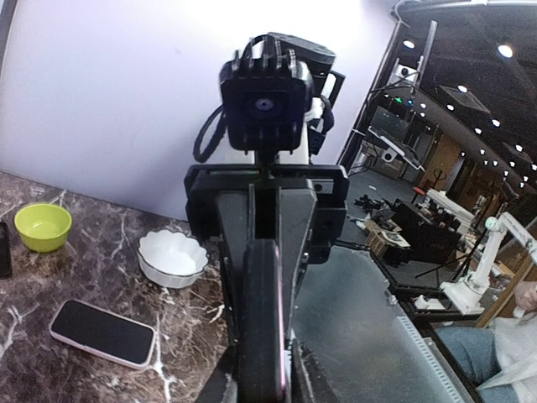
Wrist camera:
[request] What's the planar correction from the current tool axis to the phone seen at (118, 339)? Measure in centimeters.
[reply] 20.3 centimetres to the left, 22.5 centimetres down
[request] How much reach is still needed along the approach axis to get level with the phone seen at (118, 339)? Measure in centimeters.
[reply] Approximately 16.8 centimetres
